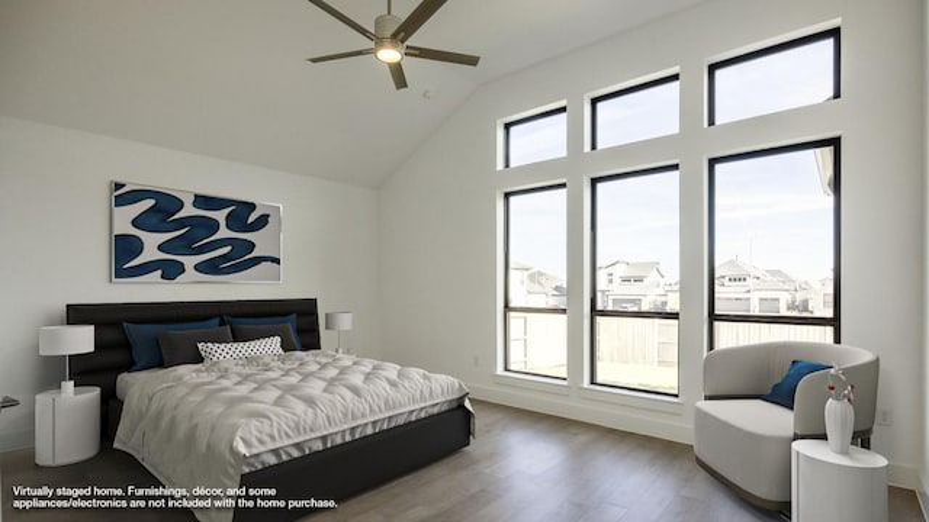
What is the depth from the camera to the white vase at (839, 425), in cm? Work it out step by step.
Edge pixels: (839, 399), (839, 453)
True size parallel to the image plane ≈ 27.9 cm
Apparent size = 453 − 399 = 54 px
Focal length ≈ 480 px
Distance = focal length × true size / apparent size = 480 × 27.9 / 54 = 248.0 cm
